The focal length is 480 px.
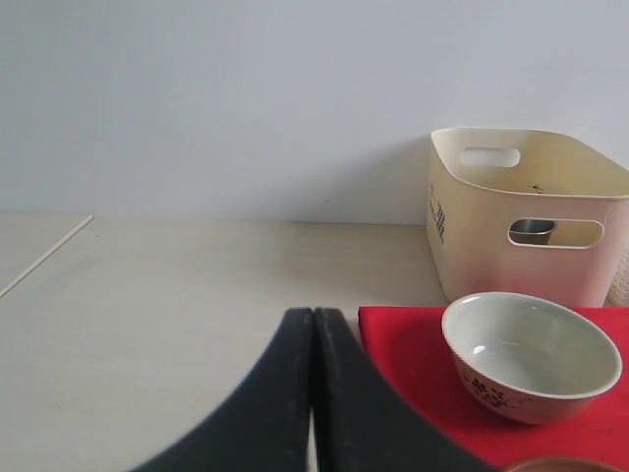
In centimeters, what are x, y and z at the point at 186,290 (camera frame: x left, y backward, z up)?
(14.1, -54.1, -8.5)

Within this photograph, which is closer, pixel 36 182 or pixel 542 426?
pixel 542 426

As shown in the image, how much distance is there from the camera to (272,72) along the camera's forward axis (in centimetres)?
62.8

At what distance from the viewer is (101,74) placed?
2.101 feet

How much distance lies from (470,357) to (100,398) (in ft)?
1.016

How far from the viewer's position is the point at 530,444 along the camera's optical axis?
34.1 cm

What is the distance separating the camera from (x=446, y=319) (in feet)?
1.318

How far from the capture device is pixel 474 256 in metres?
0.480

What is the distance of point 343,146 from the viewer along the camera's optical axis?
0.661m

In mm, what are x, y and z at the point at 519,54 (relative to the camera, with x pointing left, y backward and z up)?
(-254, -601, 196)

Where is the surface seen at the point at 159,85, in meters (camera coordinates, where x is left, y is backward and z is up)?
(0.202, -0.642, 0.170)

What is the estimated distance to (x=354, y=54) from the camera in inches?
24.03

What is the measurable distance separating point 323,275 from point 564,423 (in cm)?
28.5

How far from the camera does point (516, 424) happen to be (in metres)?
0.357

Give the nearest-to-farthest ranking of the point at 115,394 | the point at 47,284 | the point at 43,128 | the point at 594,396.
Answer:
the point at 594,396, the point at 115,394, the point at 47,284, the point at 43,128

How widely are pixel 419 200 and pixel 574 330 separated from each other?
1.032ft

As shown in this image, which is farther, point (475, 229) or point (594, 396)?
point (475, 229)

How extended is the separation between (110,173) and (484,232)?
1.693 ft

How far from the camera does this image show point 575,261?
467 mm

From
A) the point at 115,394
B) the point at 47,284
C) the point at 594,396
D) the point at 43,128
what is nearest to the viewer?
the point at 594,396

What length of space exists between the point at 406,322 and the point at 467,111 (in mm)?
311

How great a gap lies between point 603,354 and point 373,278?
0.824ft

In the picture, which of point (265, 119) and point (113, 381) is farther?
point (265, 119)
